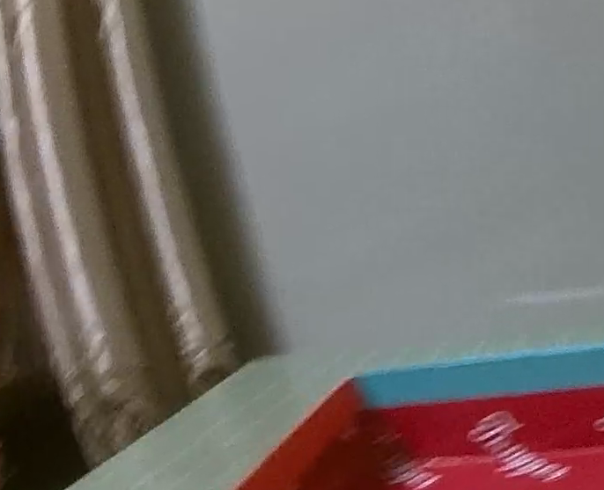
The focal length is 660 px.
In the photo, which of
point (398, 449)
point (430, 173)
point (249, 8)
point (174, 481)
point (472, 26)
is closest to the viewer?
point (398, 449)

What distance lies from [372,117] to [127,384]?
40.4 centimetres

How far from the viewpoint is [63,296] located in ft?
2.482

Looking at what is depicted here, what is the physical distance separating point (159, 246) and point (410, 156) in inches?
12.22

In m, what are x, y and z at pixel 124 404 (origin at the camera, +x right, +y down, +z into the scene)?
(-0.212, 0.174, 0.737)

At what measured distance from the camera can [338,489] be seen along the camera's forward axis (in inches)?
12.90

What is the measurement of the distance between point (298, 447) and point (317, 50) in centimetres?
50.4

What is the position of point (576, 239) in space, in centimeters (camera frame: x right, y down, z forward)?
(25.1, -1.1, 57.6)

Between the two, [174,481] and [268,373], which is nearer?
[174,481]

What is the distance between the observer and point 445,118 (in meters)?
0.634

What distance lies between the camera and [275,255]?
2.587 feet

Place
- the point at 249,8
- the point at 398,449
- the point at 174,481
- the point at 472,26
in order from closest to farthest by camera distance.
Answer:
1. the point at 398,449
2. the point at 174,481
3. the point at 472,26
4. the point at 249,8

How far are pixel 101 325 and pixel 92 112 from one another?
0.836 ft

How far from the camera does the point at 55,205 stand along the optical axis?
0.743 meters

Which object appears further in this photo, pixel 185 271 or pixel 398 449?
pixel 185 271

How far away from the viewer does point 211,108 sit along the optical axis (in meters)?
0.804

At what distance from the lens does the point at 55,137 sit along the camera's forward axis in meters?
0.735

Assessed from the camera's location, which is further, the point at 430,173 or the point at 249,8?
the point at 249,8

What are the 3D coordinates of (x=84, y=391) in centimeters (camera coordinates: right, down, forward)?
(-26.8, 16.1, 75.7)

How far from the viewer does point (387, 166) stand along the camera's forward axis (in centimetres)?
68.1

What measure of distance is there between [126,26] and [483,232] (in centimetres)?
48.6

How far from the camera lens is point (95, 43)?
776mm

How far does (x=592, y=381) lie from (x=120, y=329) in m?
0.574
